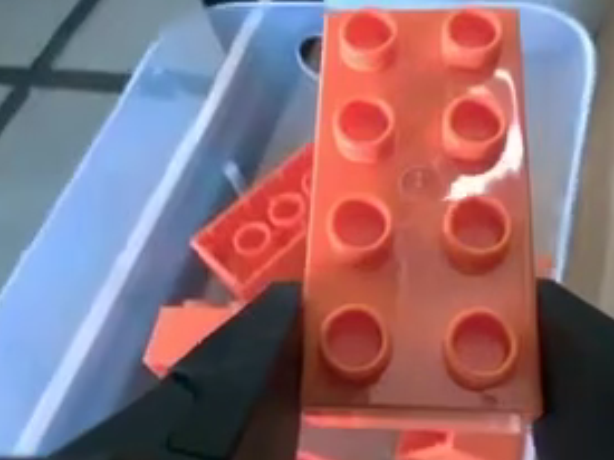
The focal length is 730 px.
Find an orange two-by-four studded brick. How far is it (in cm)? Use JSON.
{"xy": [418, 291], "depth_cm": 9.7}
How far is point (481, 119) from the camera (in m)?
0.11
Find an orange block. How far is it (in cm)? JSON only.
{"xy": [248, 244], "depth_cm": 25.3}
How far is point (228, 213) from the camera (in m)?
0.26
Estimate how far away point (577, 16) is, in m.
0.29
